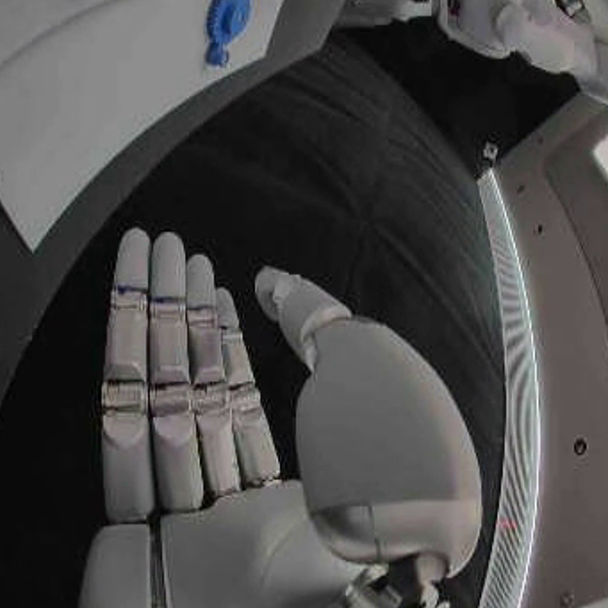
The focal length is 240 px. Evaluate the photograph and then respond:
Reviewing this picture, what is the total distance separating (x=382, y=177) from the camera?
124.8cm

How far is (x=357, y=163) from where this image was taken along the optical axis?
3.811 ft

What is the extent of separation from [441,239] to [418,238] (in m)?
0.31

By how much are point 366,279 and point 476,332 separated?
1.10 meters

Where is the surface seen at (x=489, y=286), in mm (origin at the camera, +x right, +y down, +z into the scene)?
(1651, -177, 1817)

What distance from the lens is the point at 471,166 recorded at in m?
2.45

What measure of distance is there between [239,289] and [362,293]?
489 millimetres

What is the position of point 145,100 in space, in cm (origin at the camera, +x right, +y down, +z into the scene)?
(-13.7, -15.3, 16.3)

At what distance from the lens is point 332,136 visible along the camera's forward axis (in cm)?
111.9

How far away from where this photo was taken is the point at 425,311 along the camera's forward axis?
45.28 inches

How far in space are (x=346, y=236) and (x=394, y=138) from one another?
3.273 feet

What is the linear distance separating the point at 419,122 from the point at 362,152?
1260 millimetres

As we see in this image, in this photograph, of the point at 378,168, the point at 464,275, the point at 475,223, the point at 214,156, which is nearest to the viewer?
the point at 214,156

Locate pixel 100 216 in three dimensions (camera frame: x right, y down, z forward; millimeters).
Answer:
(-201, -79, 185)

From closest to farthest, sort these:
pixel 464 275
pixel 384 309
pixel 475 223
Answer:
pixel 384 309
pixel 464 275
pixel 475 223

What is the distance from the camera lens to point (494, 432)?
1.37 meters

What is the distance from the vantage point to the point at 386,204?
1.19 meters

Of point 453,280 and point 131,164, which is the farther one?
point 453,280

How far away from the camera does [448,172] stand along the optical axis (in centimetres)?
193.0

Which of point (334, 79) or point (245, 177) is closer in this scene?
point (245, 177)

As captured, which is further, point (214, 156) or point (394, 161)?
point (394, 161)

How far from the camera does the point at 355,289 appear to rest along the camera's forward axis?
92.4 cm

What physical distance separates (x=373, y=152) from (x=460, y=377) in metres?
1.14
